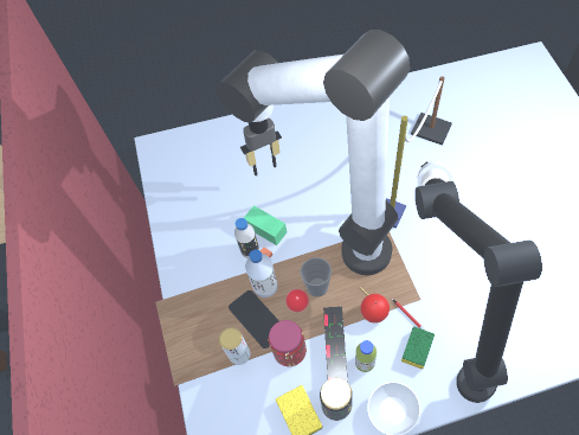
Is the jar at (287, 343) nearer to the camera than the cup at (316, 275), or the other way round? The jar.
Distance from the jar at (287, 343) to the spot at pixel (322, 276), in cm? ~25 centimetres.
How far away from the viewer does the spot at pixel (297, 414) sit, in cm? ~126 centimetres.
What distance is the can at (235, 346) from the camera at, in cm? ~125 centimetres.
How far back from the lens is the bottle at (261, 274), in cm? ~134 centimetres.
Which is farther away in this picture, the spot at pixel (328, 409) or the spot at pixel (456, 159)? The spot at pixel (456, 159).
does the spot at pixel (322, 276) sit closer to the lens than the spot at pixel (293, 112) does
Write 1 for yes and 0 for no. 1
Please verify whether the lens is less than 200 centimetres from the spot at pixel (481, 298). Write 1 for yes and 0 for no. 1
